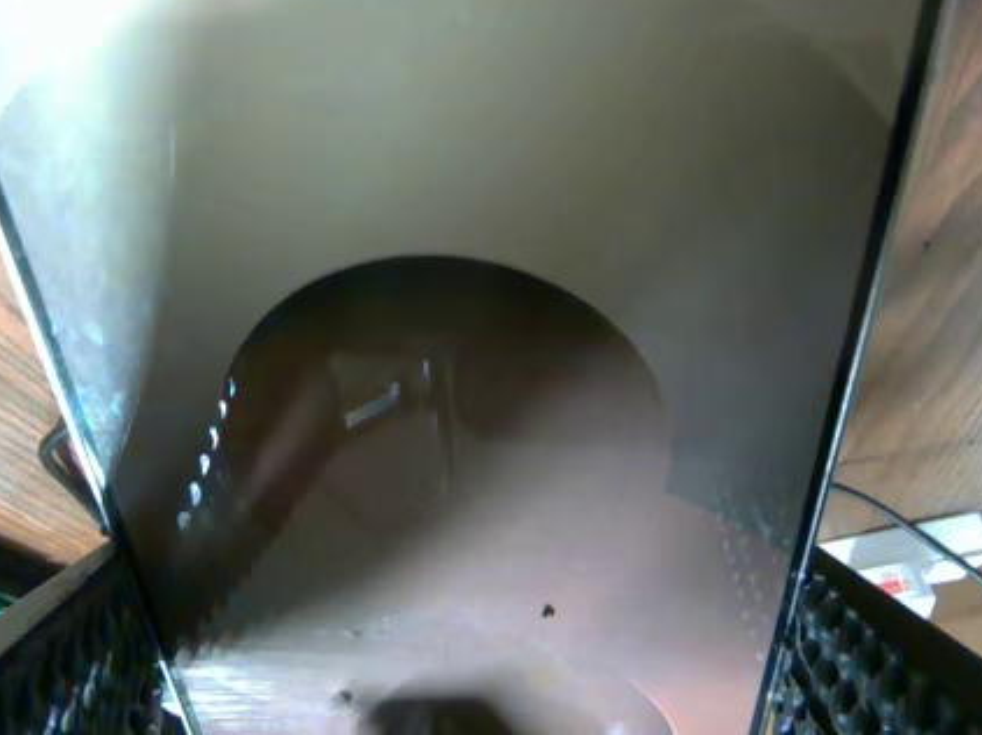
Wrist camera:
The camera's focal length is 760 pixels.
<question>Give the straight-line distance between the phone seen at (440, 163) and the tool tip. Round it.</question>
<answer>Approx. 5cm.</answer>
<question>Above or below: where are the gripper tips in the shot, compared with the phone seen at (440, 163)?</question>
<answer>Below.</answer>
